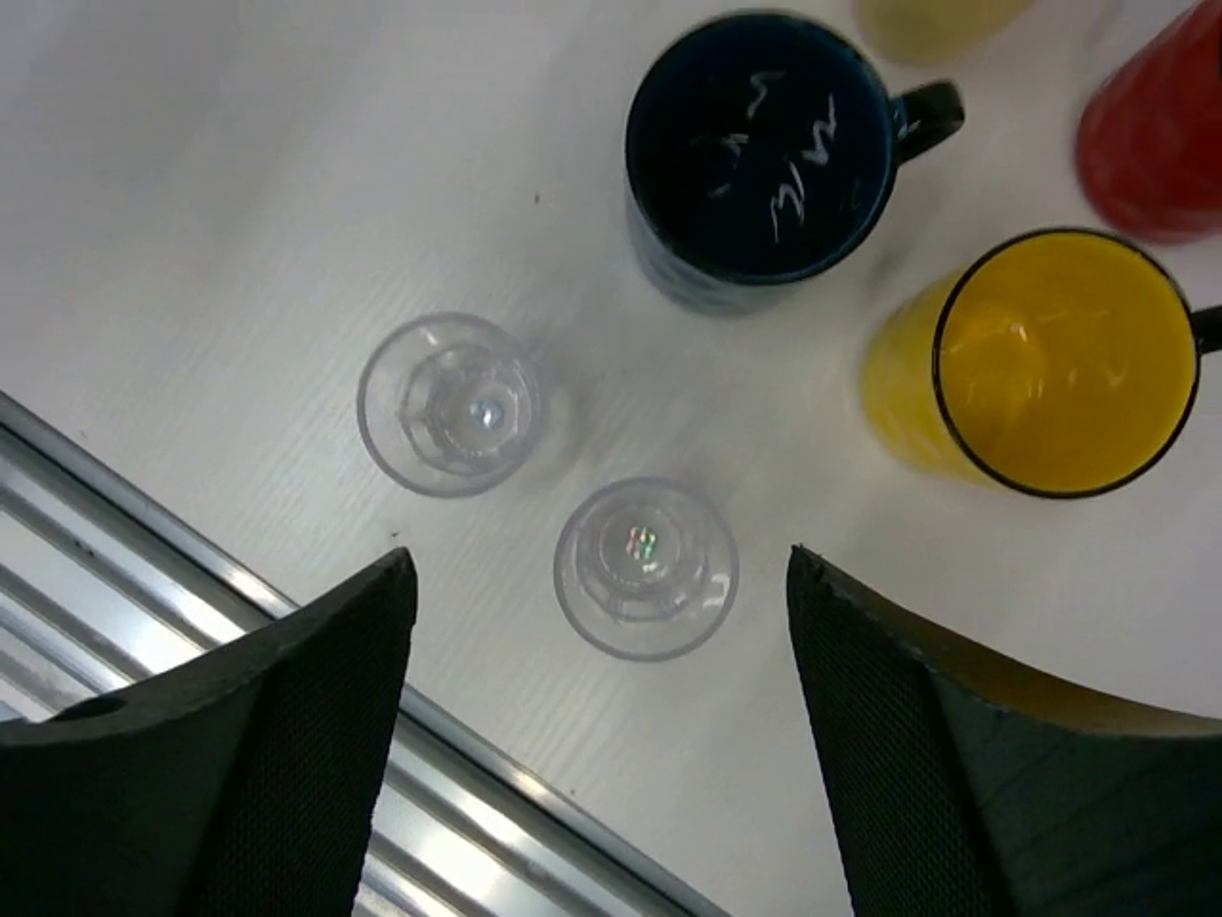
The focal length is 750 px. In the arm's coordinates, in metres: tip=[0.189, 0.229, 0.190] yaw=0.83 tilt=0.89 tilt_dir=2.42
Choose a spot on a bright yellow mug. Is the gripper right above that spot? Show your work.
Bright yellow mug: at (1037, 373)
Going straight down, the gripper lands at: (610, 519)
Offset right in the image: about 0.180 m
Offset up in the image: about 0.061 m
Image right, in the arm's axes = (cos(yaw), sin(yaw)) = (cos(0.83), sin(0.83)) = (0.675, 0.738)
Image up, in the arm's axes = (-sin(yaw), cos(yaw)) = (-0.738, 0.675)
Move = offset right * image right + offset up * image up = 0.180 * (0.675, 0.738) + 0.061 * (-0.738, 0.675) = (0.076, 0.174) m
New position = tip + move = (0.189, 0.229) + (0.076, 0.174) = (0.265, 0.403) m
Distance to move = sqrt(0.076^2 + 0.174^2) = 0.190 m
Lined up (within 0.02 m)? 0.190 >= 0.02, so no
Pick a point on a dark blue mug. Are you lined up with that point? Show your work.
Dark blue mug: at (770, 138)
Going straight down, the gripper lands at: (610, 519)
Offset right in the image: about 0.064 m
Offset up in the image: about 0.149 m
Image right, in the arm's axes = (cos(yaw), sin(yaw)) = (cos(0.83), sin(0.83)) = (0.675, 0.738)
Image up, in the arm's axes = (-sin(yaw), cos(yaw)) = (-0.738, 0.675)
Move = offset right * image right + offset up * image up = 0.064 * (0.675, 0.738) + 0.149 * (-0.738, 0.675) = (-0.067, 0.148) m
New position = tip + move = (0.189, 0.229) + (-0.067, 0.148) = (0.122, 0.377) m
Distance to move = sqrt((-0.067)^2 + 0.148^2) = 0.162 m
Lined up (within 0.02 m)? 0.162 >= 0.02, so no
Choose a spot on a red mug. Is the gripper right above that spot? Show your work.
Red mug: at (1152, 123)
Going straight down, the gripper lands at: (610, 519)
Offset right in the image: about 0.202 m
Offset up in the image: about 0.148 m
Image right, in the arm's axes = (cos(yaw), sin(yaw)) = (cos(0.83), sin(0.83)) = (0.675, 0.738)
Image up, in the arm's axes = (-sin(yaw), cos(yaw)) = (-0.738, 0.675)
Move = offset right * image right + offset up * image up = 0.202 * (0.675, 0.738) + 0.148 * (-0.738, 0.675) = (0.027, 0.249) m
New position = tip + move = (0.189, 0.229) + (0.027, 0.249) = (0.216, 0.478) m
Distance to move = sqrt(0.027^2 + 0.249^2) = 0.250 m
Lined up (within 0.02 m)? 0.250 >= 0.02, so no
